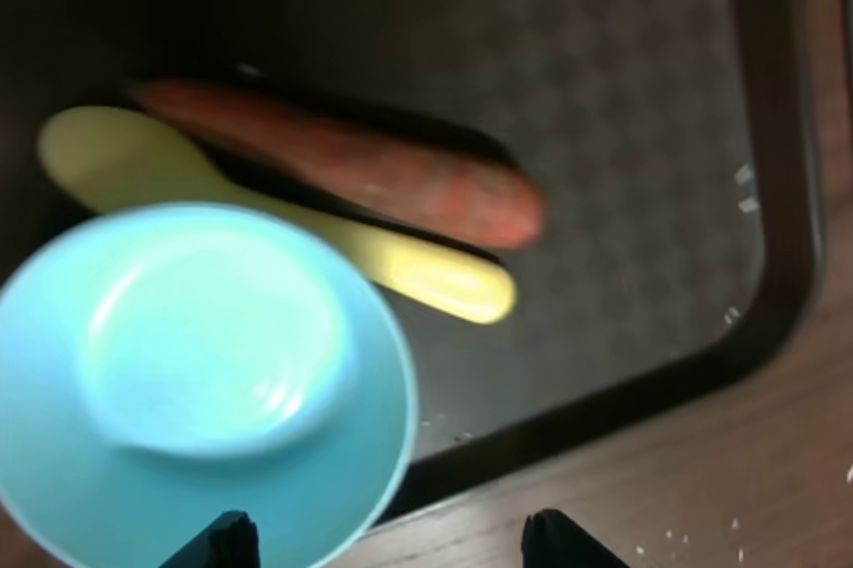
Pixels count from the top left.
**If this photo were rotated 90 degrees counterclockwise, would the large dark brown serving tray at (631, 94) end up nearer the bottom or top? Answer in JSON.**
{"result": "top"}

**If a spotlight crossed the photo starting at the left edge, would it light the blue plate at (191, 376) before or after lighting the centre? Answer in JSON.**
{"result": "before"}

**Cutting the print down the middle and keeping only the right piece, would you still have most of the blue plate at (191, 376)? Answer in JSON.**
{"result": "no"}

